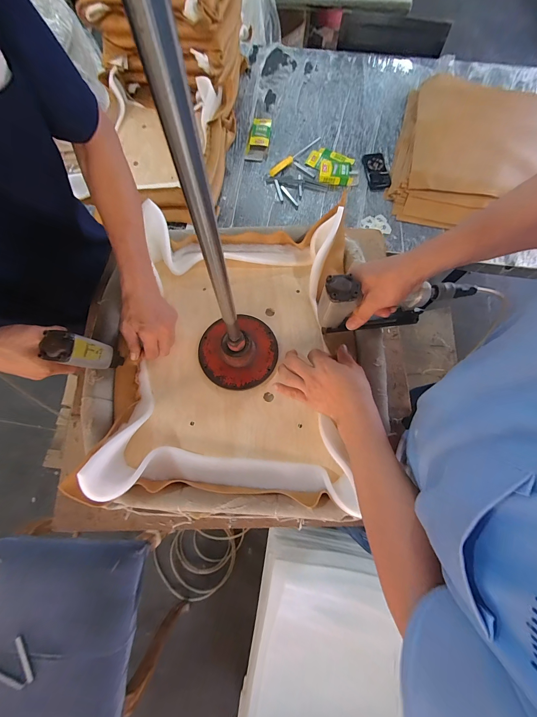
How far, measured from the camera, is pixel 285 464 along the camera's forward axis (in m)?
0.475

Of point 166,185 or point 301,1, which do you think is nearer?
point 166,185

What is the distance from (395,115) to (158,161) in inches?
38.84

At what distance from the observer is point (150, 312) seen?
462mm

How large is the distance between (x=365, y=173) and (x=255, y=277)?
32.56 inches

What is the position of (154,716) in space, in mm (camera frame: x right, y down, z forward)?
(-483, 1516, 1182)

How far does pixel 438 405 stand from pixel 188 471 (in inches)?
14.98

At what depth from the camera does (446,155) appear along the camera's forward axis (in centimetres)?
101.6

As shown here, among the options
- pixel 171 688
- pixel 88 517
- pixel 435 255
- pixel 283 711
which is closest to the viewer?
pixel 435 255

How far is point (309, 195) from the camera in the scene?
1.068 meters

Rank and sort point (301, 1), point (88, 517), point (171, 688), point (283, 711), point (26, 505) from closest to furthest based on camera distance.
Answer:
point (88, 517), point (283, 711), point (171, 688), point (26, 505), point (301, 1)

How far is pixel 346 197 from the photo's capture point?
1.060 metres

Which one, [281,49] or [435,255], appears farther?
[281,49]

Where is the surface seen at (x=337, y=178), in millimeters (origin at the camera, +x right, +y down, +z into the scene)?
(254, -663, 1056)

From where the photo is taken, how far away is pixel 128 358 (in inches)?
20.22

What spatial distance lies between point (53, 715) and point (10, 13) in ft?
4.107

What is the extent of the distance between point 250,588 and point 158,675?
47.0cm

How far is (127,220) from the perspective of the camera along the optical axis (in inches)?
17.24

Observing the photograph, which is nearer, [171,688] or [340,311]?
[340,311]

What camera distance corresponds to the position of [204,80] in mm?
945

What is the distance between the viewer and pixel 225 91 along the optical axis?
0.991m

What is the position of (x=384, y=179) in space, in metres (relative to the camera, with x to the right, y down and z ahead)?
(0.439, -0.676, 1.085)

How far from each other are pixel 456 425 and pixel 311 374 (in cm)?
21.1
